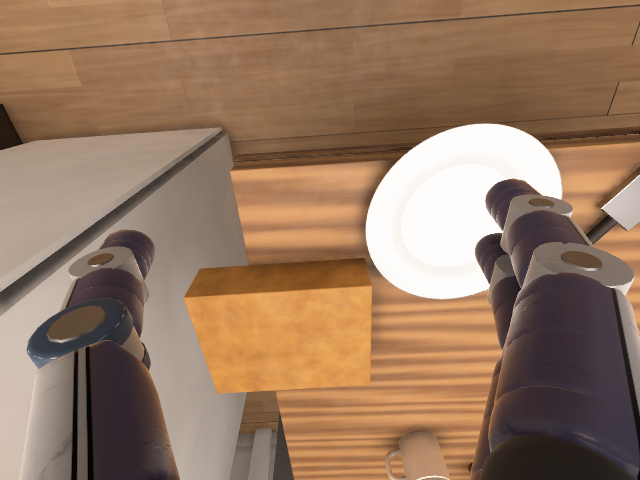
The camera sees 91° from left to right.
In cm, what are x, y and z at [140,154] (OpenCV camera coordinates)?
(-55.2, -26.3, 97.2)

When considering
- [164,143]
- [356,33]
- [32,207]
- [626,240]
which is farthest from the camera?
[356,33]

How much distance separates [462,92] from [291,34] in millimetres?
732

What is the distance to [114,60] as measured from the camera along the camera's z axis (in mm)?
1240

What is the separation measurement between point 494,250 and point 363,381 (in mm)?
444

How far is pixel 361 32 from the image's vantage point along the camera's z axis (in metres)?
1.21

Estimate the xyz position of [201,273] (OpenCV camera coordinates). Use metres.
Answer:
(-0.174, 0.049, 0.465)

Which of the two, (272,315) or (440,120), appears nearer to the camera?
(272,315)

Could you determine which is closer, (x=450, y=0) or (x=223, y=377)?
(x=223, y=377)

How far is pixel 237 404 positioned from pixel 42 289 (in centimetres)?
101.8

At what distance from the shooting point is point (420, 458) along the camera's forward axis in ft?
2.12

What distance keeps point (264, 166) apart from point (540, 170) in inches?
13.76

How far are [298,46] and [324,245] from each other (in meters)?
1.08

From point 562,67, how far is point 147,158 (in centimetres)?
159.5

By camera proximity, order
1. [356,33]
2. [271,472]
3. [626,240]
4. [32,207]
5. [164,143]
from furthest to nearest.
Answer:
[271,472]
[356,33]
[164,143]
[32,207]
[626,240]

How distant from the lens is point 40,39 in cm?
120.2

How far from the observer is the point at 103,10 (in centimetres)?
116.3

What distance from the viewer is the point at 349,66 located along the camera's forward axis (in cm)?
126.5

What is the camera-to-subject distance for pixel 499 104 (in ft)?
4.41

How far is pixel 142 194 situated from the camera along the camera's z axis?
0.73 m

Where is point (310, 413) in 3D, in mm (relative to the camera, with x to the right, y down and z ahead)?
(-20, 361, 659)

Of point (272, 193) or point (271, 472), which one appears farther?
point (271, 472)

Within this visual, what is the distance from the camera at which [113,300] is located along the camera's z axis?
83 millimetres
